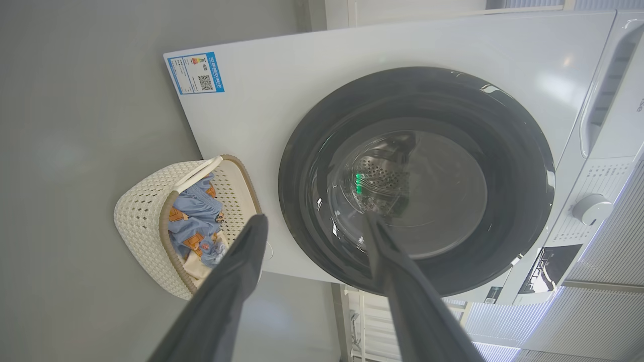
Depth-wise, which is further back, the spot at 278,170 or the spot at 433,111? the spot at 278,170
80 centimeters — is the spot at 341,232 closer than that to the camera? yes
Estimate the distance from the camera to the spot at 186,202. (in cm) approx. 44.2 centimeters
Measure the spot at 341,232 to the spot at 133,200, straight line. (in cm) approx. 38.6 centimeters
Estimate how far from the lens the spot at 108,65 is. (in cm) approx. 37.2 centimeters
Camera-to-spot at 133,200 range in cm? approx. 38.6 centimeters
